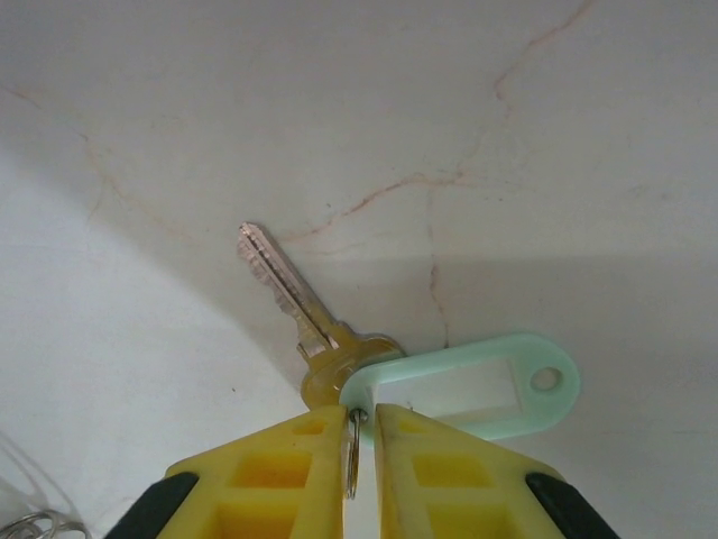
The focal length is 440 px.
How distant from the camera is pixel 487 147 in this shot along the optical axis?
0.079m

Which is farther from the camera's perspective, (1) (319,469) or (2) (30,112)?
(2) (30,112)

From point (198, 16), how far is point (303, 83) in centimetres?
2.4

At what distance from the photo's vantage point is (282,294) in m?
0.095

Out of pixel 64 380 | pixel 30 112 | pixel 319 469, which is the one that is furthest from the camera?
pixel 64 380

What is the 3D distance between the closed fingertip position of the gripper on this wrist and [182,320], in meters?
0.048

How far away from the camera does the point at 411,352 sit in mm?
93

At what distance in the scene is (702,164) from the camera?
0.072m

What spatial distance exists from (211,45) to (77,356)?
0.084 m

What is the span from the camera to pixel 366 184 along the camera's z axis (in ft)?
0.279

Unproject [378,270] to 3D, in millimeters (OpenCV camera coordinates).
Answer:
(4, 0, 89)

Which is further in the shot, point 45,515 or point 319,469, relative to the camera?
point 45,515

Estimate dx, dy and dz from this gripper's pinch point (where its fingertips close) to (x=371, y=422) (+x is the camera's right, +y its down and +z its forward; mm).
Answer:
(2, 1, 4)

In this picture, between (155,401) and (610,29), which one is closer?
(610,29)

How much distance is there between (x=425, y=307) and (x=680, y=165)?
1.97 inches

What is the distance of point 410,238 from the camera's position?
0.283 ft

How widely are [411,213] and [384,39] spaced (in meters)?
0.031

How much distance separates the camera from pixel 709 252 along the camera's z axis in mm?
76

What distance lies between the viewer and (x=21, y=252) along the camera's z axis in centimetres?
10.7

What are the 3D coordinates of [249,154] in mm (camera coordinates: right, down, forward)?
(-21, -23, 88)

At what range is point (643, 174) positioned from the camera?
0.245 ft

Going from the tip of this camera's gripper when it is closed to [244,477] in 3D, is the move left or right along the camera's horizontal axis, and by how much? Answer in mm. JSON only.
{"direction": "left", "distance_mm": 19}

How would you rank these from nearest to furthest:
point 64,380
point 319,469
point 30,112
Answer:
point 319,469 < point 30,112 < point 64,380

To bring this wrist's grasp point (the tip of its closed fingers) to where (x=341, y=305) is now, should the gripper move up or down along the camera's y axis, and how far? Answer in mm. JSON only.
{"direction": "up", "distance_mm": 26}

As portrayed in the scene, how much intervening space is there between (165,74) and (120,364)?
70 millimetres

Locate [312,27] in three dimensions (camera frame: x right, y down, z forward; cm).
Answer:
(-0.8, -4.4, 7.9)
